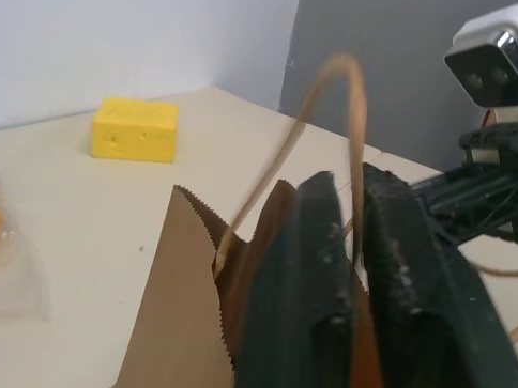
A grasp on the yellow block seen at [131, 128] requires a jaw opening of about 9.3 centimetres.
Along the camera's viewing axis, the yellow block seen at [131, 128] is 50.0 centimetres out.
